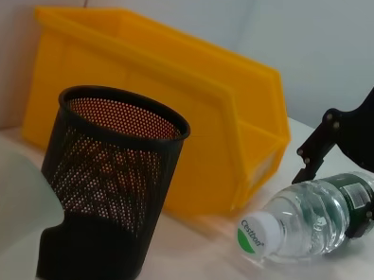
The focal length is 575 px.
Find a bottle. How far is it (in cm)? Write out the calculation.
Pixel: (314, 217)
Edge pixels: (301, 183), (318, 257)
Size in the image = sqrt((318 - 301)**2 + (257 - 183)**2) = 76 px
Physical size ~ 6.0 cm
Distance from the camera = focal length * physical size / size in the image = 575 * 6.0 / 76 = 45.4 cm
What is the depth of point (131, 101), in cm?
39.6
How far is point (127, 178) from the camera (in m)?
0.334
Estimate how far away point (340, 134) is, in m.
0.485
